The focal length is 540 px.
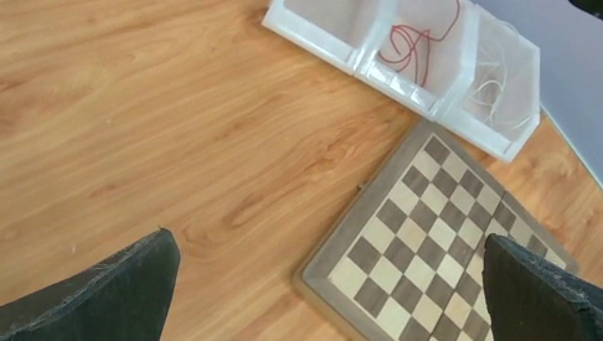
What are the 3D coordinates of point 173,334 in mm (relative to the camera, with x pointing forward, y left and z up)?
(454, 107, -138)

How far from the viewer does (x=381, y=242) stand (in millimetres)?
554

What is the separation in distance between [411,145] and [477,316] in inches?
8.16

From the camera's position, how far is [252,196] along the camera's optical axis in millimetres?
541

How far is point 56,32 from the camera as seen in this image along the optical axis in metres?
0.525

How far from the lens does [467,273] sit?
584mm

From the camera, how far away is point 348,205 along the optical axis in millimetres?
586

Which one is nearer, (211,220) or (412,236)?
(211,220)

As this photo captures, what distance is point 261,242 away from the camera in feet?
1.718

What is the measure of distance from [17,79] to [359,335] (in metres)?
0.388

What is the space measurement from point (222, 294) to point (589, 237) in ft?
1.805

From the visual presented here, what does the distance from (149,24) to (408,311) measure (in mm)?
401

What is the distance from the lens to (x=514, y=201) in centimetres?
66.8

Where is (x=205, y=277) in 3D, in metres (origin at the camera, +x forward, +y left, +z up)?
(0.486, 0.086, -0.096)

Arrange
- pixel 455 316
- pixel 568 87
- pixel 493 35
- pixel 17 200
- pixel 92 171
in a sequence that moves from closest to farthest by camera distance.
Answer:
pixel 17 200 → pixel 92 171 → pixel 455 316 → pixel 493 35 → pixel 568 87

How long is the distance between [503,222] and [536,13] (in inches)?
15.81

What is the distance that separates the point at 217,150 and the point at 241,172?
32 mm

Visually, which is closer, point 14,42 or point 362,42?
point 14,42

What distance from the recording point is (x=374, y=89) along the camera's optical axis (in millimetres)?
677

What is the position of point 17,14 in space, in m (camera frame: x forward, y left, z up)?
(0.516, 0.263, 0.145)

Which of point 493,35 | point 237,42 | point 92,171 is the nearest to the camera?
point 92,171

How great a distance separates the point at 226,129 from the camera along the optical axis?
1.841ft

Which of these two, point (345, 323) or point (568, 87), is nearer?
point (345, 323)
